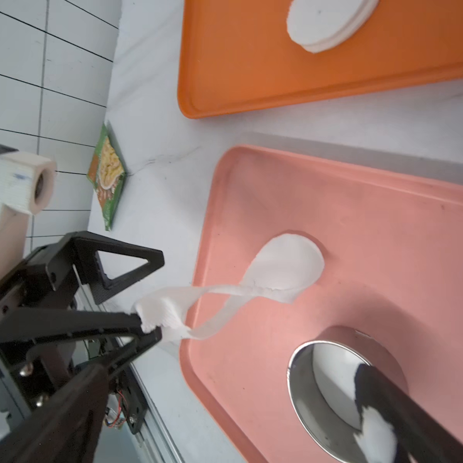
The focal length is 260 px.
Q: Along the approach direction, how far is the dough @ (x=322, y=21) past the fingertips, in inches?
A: 7in or so.
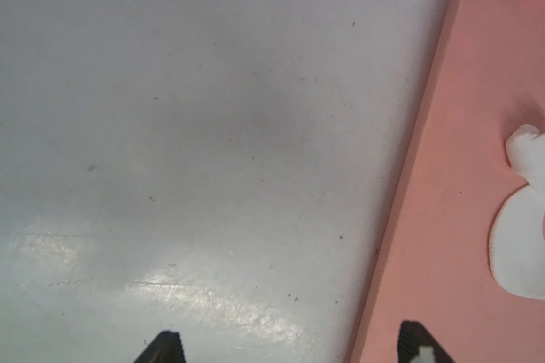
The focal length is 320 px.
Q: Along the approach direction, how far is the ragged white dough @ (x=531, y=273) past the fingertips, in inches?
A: 3in or so.
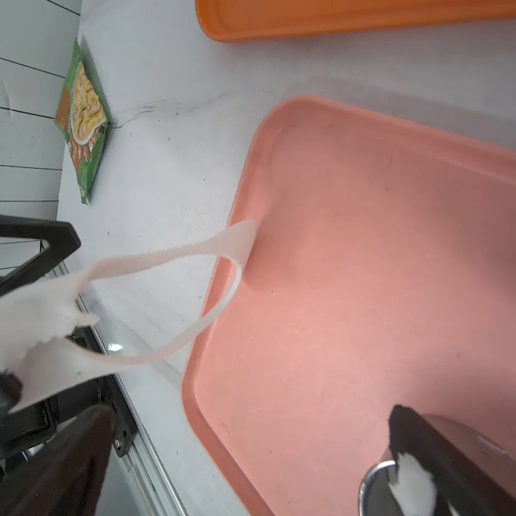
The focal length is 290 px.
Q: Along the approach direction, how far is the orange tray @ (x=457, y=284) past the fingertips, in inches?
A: 2in or so.
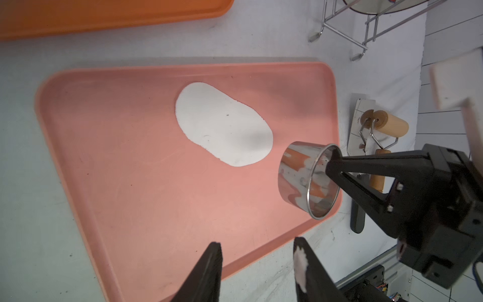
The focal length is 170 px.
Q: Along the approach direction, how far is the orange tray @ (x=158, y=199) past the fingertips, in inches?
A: 4in or so.
